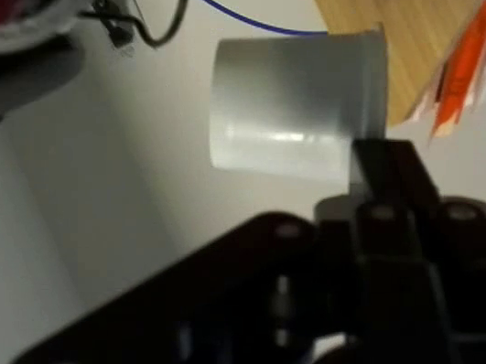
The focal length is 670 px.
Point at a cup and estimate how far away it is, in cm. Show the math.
Position in the image: (290, 105)
Edges: (209, 103), (386, 113)
Size in the image = √((386 − 209)² + (113 − 103)²) = 177 px
Real size ≈ 4.8 cm
Depth = focal length × real size ÷ size in the image = 670 × 4.8 ÷ 177 = 18.2 cm
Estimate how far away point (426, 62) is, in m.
0.274
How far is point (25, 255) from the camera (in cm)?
76.4
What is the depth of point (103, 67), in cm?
90.6
